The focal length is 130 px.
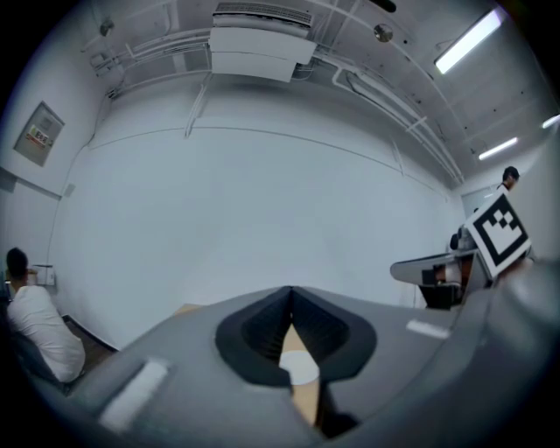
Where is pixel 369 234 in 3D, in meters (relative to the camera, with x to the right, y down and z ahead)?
(0.791, 0.109, 1.071)

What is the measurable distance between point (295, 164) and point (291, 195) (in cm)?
27.4

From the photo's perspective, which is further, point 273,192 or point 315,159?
point 315,159

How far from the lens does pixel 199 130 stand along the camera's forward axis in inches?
34.01

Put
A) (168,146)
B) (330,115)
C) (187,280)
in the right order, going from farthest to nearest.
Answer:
(330,115), (168,146), (187,280)

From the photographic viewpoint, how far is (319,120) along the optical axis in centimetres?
119.2

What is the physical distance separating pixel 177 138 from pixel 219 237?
3.013 ft

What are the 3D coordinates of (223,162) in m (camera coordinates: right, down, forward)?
(-0.432, -0.446, 0.871)

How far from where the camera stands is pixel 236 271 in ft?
2.535

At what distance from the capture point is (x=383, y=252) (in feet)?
3.562

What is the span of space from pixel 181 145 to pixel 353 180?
4.981ft

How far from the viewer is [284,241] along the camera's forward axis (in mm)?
881

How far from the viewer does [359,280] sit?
96.9cm

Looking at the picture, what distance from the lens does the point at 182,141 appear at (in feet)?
2.674

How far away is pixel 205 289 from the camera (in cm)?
70.4

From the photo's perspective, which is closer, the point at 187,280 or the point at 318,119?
the point at 187,280

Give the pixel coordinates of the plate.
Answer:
[302, 369]

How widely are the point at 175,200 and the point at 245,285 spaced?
2.412 feet
